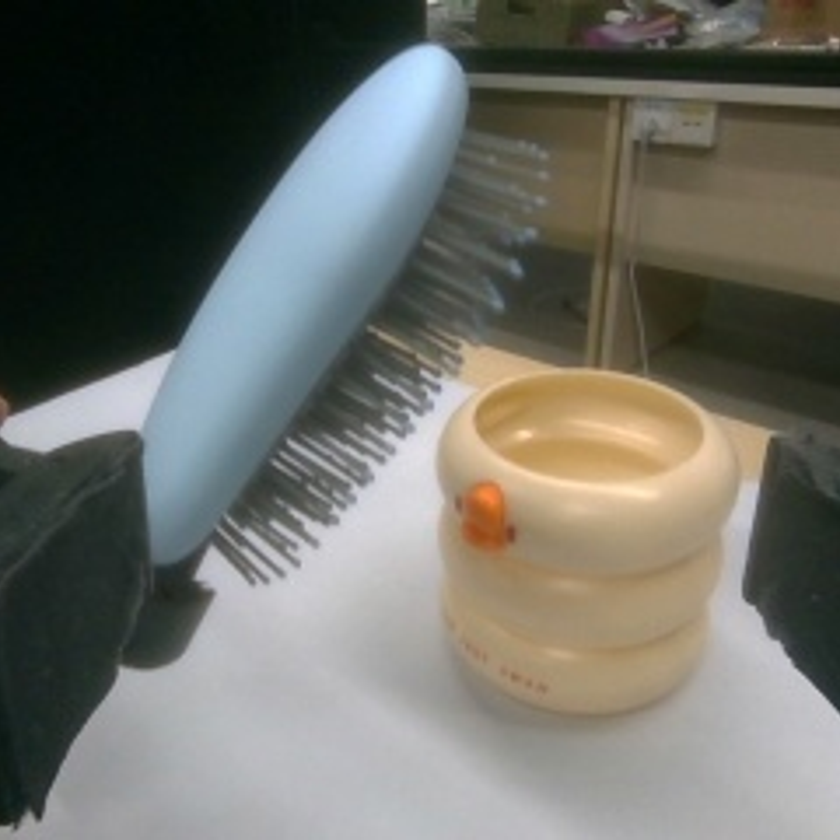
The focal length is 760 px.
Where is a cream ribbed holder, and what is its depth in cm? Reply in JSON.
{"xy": [586, 460], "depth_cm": 30.8}
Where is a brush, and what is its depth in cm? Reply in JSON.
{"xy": [355, 295], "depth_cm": 12.7}
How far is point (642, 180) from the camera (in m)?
1.645
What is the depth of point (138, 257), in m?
0.677
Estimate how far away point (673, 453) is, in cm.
28.0
